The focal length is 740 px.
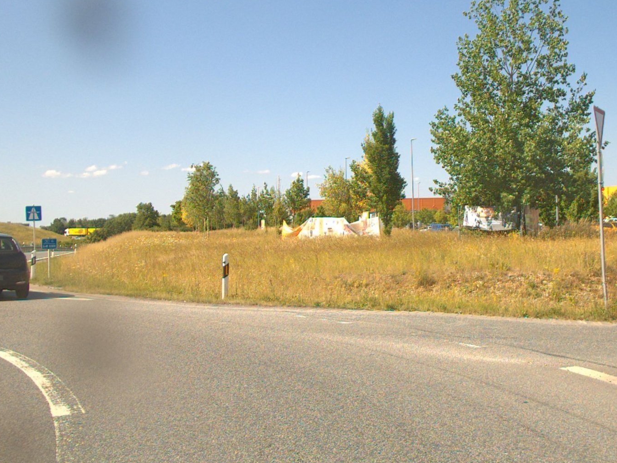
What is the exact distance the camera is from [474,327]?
10.8 meters

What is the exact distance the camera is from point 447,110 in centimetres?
3014

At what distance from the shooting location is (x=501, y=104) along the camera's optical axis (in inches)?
1227

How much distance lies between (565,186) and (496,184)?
2.74m

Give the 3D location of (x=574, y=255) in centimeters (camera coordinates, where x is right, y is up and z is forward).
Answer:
(645, -56, 1752)

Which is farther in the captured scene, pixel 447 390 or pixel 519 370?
pixel 519 370

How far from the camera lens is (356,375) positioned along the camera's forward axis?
7.39 metres

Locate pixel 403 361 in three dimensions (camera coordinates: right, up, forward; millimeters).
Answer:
(1057, -1373, 8156)

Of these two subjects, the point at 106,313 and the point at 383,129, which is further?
the point at 383,129

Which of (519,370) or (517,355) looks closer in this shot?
(519,370)

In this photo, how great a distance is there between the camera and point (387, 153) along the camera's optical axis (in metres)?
37.2

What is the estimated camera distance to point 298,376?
309 inches

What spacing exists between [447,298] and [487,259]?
4.15m

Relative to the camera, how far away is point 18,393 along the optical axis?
702 cm

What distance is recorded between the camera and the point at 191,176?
5393 centimetres

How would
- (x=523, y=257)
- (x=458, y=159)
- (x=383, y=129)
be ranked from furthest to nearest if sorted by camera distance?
(x=383, y=129), (x=458, y=159), (x=523, y=257)

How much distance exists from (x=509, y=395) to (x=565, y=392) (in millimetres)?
531

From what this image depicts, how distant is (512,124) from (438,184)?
163 inches

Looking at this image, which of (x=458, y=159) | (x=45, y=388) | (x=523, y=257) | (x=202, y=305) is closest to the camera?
(x=45, y=388)

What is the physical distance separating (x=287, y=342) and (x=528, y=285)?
27.4ft

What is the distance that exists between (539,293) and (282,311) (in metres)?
6.13

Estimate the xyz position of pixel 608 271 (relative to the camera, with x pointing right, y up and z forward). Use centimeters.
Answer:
(694, -88, 1663)

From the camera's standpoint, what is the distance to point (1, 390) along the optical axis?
7134 mm
